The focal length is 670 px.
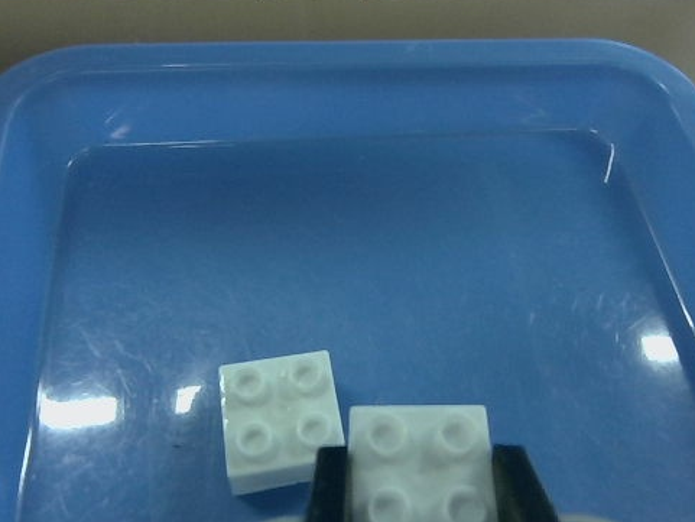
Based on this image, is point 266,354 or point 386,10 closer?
point 266,354

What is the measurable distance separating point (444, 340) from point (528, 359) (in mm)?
29

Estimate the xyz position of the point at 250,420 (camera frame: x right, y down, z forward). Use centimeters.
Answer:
(-2.7, 4.4, 18.7)

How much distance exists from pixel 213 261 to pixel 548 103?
0.488 ft

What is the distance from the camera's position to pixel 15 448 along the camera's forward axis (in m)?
0.196

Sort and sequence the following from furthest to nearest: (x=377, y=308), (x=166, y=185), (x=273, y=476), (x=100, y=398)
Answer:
(x=166, y=185) > (x=377, y=308) > (x=100, y=398) > (x=273, y=476)

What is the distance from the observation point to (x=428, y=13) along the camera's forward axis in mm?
318

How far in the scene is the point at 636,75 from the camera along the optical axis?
0.849 feet

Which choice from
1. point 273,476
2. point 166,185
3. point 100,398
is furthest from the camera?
point 166,185

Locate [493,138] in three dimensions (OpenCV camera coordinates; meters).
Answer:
(0.061, -0.051, 0.274)

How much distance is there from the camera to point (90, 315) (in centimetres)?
22.3

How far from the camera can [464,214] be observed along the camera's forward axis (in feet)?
0.828

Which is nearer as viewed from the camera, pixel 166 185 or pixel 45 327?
pixel 45 327

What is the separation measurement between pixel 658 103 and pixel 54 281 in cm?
23.2

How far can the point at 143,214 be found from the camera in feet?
0.803

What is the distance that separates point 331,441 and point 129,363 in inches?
2.88

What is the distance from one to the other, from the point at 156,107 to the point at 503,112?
0.449ft

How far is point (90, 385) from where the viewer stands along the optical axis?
21.0 cm

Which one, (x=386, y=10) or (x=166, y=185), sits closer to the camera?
(x=166, y=185)

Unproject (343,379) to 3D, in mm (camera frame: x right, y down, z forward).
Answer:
(-1, 38, 215)

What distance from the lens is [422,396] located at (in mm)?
213

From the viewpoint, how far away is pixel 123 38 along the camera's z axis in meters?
0.296

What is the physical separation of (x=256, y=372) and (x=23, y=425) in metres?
0.072
